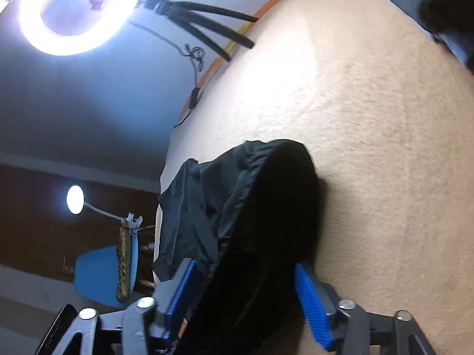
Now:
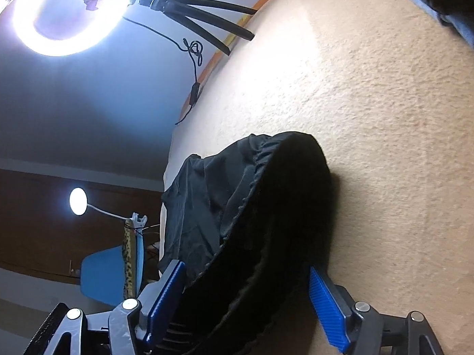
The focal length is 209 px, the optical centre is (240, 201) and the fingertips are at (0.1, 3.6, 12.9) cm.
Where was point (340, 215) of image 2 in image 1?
[326, 223]
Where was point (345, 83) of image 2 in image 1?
[338, 98]
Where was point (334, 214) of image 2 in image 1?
[321, 223]
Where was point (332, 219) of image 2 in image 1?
[319, 227]
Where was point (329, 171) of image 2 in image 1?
[318, 181]
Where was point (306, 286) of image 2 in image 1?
[292, 282]
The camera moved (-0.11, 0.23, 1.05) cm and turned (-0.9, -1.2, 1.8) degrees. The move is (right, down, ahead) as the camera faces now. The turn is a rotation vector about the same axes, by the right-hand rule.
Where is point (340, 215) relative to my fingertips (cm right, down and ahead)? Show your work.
In image 1: (326, 223)
Lens distortion: small
Corrected for the turn = (326, 223) rotated by (0.9, 1.2, -1.8) degrees = (332, 217)
Parallax in x = 332 - 340 = -8 px, too small to triangulate
Estimated depth ≈ 11.8 cm
Right of the camera ≈ 6.1 cm
Down from the camera ≈ 0.8 cm
Offset = (right, down, depth) - fingertips = (6.1, 0.8, 11.8) - (0.1, 3.6, 12.9) = (6.0, -2.8, -1.1) cm
If I closed now, would that point be between the fingertips? no
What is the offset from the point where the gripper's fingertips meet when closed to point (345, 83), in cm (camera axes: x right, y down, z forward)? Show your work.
In image 1: (338, 98)
Lens distortion: too large to triangulate
Estimated depth ≈ 11.9 cm
Right of the camera ≈ 7.6 cm
Down from the camera ≈ -8.6 cm
Offset = (right, down, depth) - fingertips = (7.6, -8.6, 11.9) - (0.1, 3.6, 12.9) = (7.5, -12.2, -1.0) cm
If I closed now, would that point be between the fingertips? no
